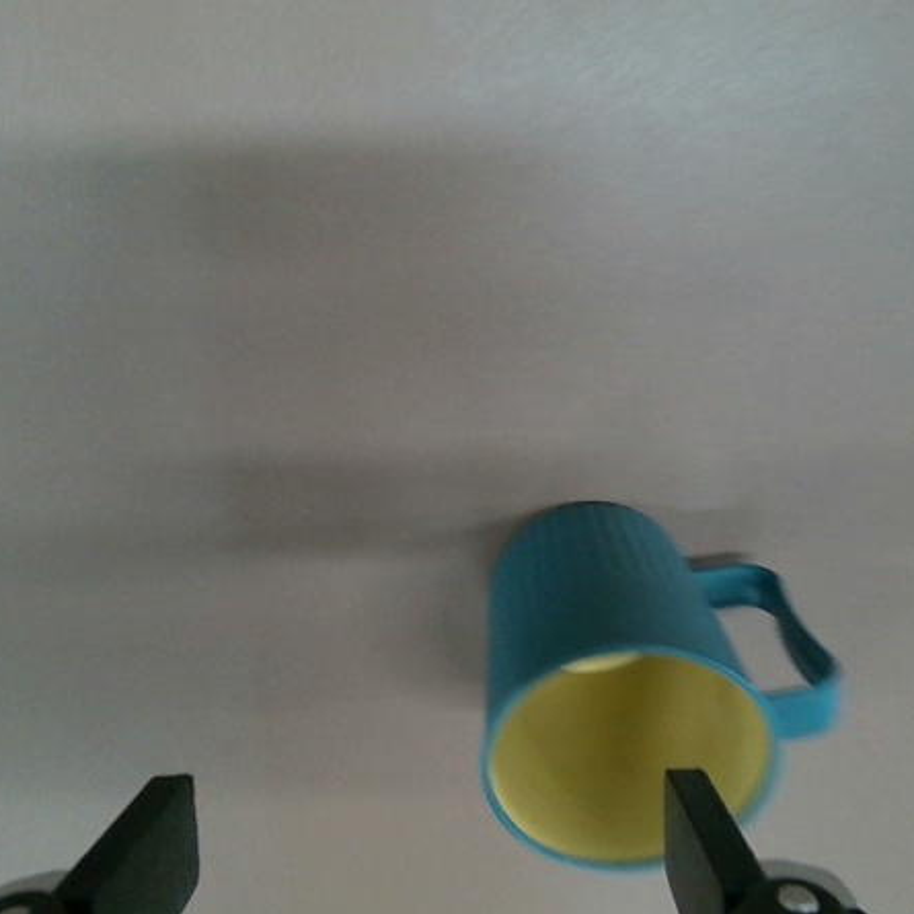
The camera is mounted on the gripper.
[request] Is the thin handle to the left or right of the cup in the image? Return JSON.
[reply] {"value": "right"}
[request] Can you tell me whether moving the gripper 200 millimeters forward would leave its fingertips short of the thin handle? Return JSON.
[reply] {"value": false}
